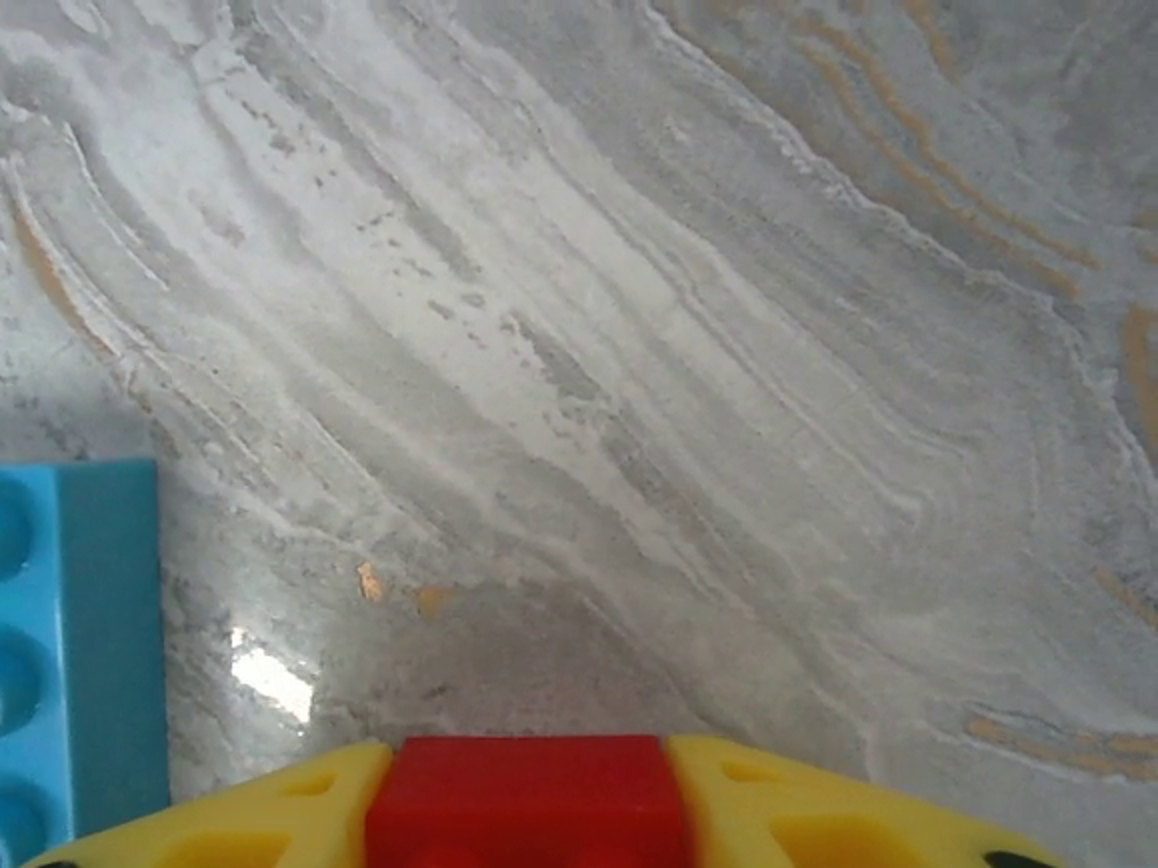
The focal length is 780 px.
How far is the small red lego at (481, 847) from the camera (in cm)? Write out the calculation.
Actual span ~ 3.2 cm
Edge pixels: (367, 847), (693, 847)
Apparent span = 693 - 367 = 326 px
Depth = focal length * actual span / apparent span = 780 * 3.2 / 326 = 7.7 cm
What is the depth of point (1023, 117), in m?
0.087
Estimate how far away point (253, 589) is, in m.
0.098
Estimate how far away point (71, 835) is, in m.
0.082
